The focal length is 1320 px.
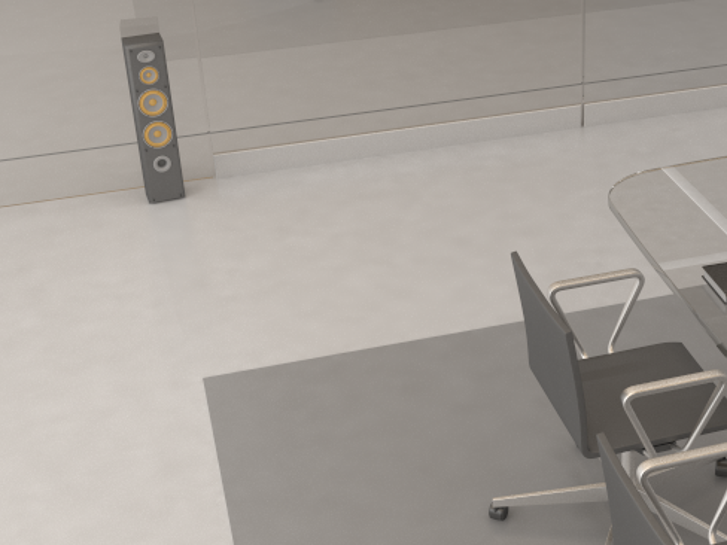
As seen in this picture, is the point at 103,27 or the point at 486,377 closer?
the point at 486,377

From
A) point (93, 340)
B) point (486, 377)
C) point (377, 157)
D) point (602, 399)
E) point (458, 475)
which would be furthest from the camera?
point (377, 157)

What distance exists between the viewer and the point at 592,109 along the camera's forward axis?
6090mm

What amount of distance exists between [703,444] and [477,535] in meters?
0.79

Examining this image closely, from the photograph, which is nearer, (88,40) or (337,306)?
(337,306)

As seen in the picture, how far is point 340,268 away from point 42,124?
1.48 meters

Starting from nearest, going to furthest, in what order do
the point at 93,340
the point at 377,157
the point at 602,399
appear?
1. the point at 602,399
2. the point at 93,340
3. the point at 377,157

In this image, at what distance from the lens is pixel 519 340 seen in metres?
4.56

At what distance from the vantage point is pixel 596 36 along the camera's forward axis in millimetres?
5931

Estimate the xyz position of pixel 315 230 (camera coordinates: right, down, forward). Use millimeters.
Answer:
(-193, -173, 5392)

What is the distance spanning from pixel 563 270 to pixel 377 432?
1189 millimetres

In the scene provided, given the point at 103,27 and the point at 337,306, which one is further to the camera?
the point at 103,27

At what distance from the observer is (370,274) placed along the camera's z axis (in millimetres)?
5039

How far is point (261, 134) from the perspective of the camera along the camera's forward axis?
19.1ft

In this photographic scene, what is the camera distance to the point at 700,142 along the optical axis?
590 cm

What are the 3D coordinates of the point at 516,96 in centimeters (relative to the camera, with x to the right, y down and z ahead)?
(70, -81, 599)

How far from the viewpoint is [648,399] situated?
3.47 m

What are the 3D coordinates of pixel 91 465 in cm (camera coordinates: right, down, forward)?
(-82, 58, 414)

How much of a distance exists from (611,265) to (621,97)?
55.6 inches

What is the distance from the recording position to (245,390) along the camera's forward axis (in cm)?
442

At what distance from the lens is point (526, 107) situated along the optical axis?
19.8 feet

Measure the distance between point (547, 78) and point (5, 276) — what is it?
2493 mm

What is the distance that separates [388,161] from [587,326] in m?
1.64
